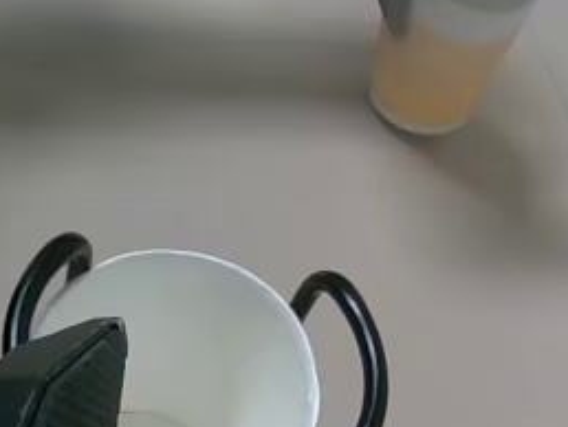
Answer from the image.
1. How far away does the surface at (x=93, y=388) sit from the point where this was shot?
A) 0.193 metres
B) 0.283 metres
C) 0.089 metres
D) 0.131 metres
C
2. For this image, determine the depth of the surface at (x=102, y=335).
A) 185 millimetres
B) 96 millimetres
B
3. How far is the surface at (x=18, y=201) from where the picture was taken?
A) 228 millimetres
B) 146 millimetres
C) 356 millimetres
C
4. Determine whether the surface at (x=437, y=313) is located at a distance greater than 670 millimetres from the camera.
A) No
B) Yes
A
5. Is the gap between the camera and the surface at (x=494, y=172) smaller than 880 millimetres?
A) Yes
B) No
A
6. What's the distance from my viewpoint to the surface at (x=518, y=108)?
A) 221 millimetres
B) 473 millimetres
B
